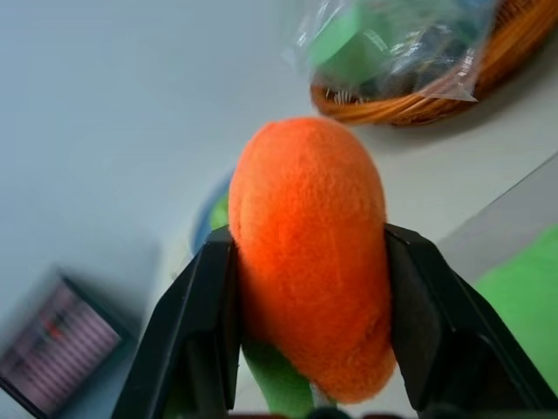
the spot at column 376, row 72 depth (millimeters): 298
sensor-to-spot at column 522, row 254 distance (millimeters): 168
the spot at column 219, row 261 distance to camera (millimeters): 71
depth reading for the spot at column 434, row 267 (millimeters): 69
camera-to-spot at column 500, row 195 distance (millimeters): 239
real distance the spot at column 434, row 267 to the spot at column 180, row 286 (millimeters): 51
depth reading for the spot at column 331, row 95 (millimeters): 367
